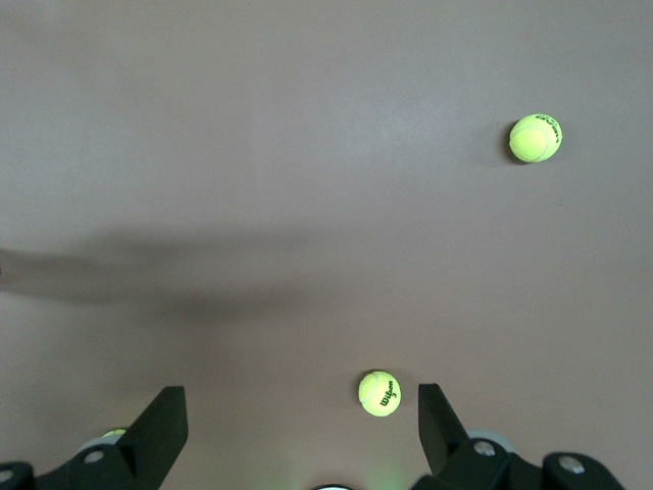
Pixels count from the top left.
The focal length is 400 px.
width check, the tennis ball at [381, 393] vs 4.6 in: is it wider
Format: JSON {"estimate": false}
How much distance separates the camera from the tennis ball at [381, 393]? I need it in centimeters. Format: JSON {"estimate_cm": 62.0}
